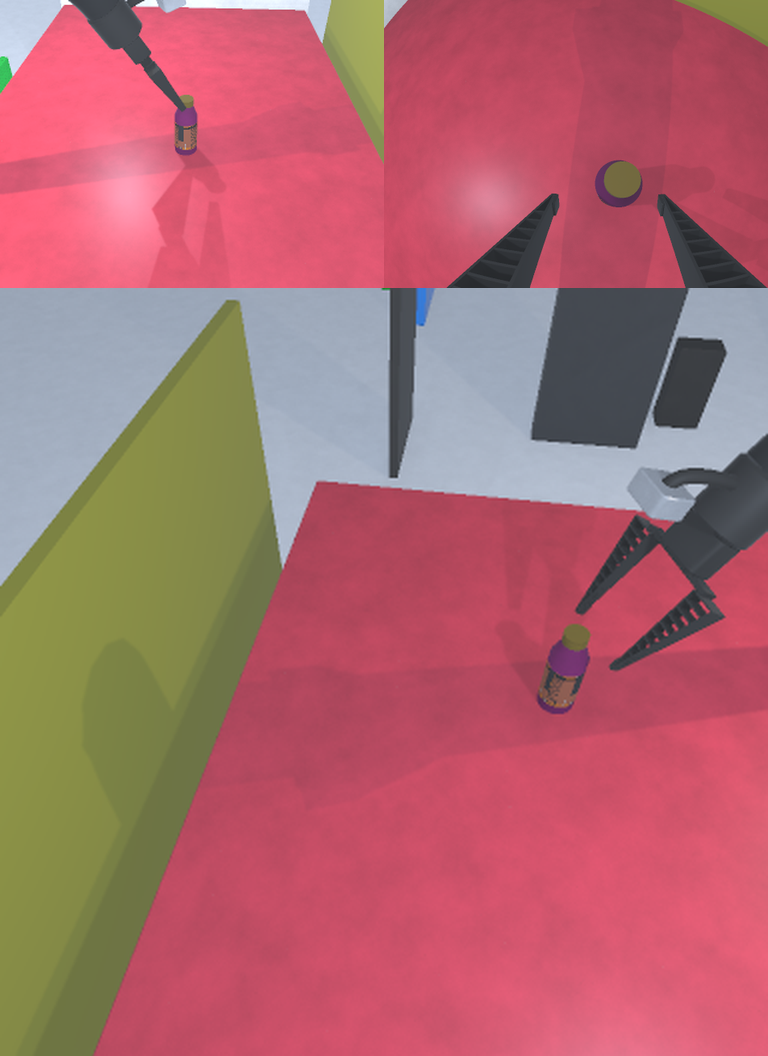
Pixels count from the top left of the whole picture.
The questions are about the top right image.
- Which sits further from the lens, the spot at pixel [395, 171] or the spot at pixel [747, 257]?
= spot at pixel [395, 171]
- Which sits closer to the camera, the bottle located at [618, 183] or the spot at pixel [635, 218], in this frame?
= bottle located at [618, 183]
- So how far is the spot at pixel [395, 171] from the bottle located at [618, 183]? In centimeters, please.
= 42.6
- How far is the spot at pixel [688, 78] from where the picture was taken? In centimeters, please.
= 33.0
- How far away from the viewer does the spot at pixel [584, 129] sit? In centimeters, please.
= 32.4
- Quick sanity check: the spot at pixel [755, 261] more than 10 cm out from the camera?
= Yep.
